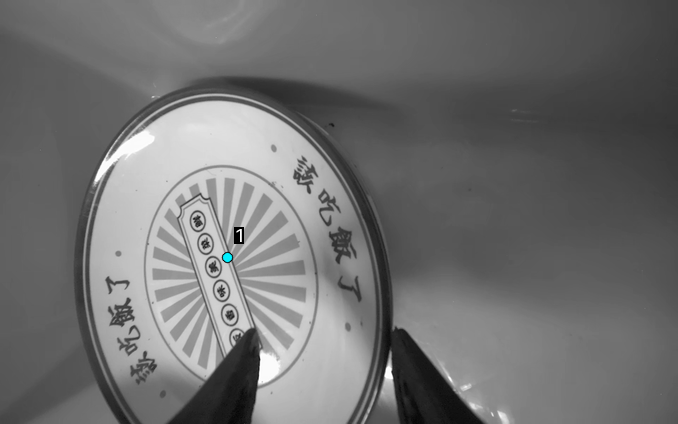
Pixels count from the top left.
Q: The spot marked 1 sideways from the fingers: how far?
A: left 0.057 m
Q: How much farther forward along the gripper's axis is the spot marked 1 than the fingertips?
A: about 0.052 m
